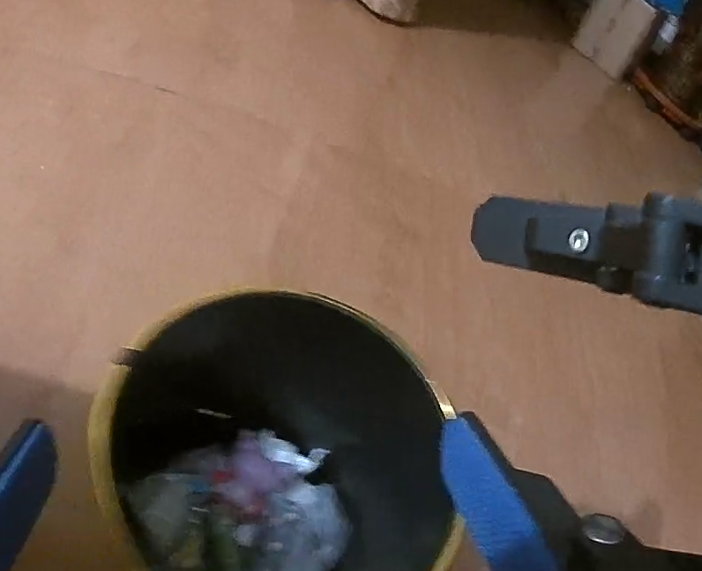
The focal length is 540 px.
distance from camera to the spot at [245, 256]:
732 millimeters.
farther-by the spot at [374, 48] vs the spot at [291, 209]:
470 millimeters.
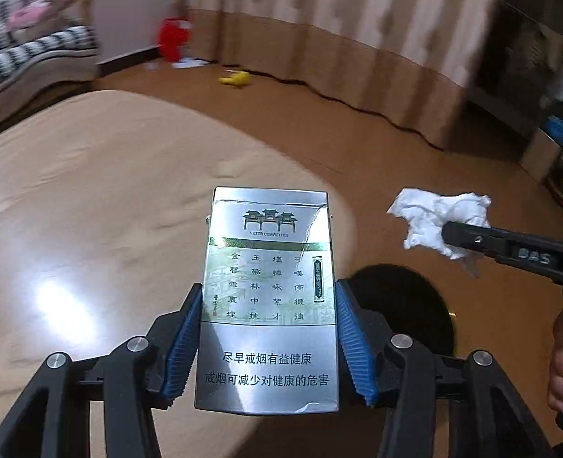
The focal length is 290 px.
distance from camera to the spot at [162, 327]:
82 millimeters.
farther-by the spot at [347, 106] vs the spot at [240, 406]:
1539 millimeters.
